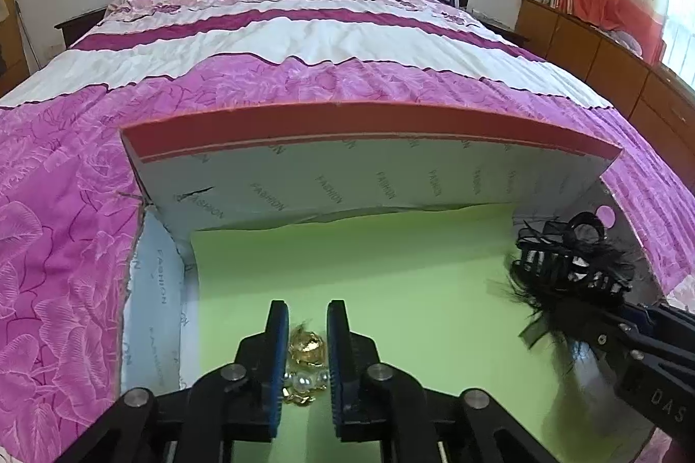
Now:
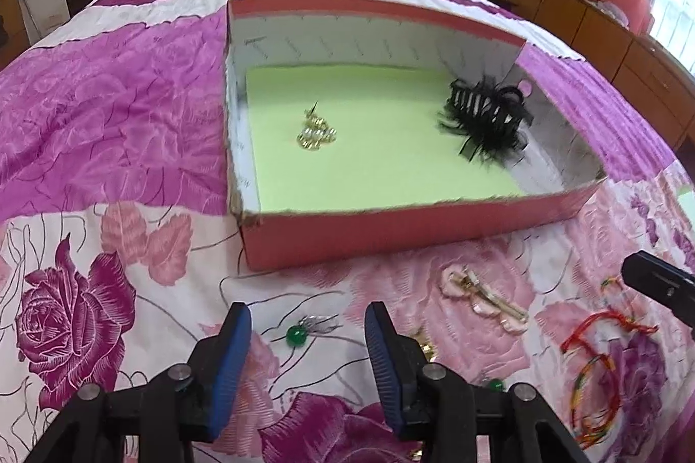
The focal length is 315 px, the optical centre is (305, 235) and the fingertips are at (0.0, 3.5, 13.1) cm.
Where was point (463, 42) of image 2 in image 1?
[548, 163]
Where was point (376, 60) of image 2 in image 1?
[417, 202]
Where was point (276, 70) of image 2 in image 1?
[243, 234]
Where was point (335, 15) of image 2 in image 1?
[343, 140]
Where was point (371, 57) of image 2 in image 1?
[409, 198]
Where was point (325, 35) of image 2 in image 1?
[326, 171]
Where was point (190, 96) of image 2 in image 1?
[118, 257]
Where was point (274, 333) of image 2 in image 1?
out of view
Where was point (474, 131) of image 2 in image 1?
[548, 303]
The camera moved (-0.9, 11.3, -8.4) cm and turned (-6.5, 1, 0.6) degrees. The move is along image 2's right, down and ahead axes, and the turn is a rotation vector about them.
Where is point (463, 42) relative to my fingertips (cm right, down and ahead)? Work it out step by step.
In image 1: (548, 163)
Lens distortion: significant, but it mostly cancels in the depth
Corrected for the turn = (548, 163) rotated by (6.5, -1, -0.6) degrees = (546, 123)
Disparity in x = 546 - 463 = 83 px
Pixels from centre = 546 - 305 = 241 px
Depth = (focal length × move right - pixels from centre × move ahead) / disparity = (315 × (-0.9) - 241 × (-8.4)) / 83 = (-283.5 - (-2024.4)) / 83 = 1740.9 / 83 = 21.0 cm
Right of the camera ≈ 13.7 cm
Down from the camera ≈ -16.7 cm
Offset = (right, down, depth) - fingertips = (13.7, -16.7, 21.0) - (0.0, 3.5, 13.1) = (13.7, -20.2, 7.9) cm
Would the fingertips close on that exact spot? no
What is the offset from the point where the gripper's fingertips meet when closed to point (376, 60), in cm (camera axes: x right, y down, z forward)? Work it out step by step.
In image 1: (417, 202)
Lens distortion: too large to triangulate
Depth ≈ 23.0 cm
Right of the camera ≈ 5.9 cm
Down from the camera ≈ -14.6 cm
Offset = (right, down, depth) - fingertips = (5.9, -14.6, 23.0) - (0.0, 3.5, 13.1) = (5.9, -18.1, 9.9) cm
Would the fingertips close on that exact spot? no
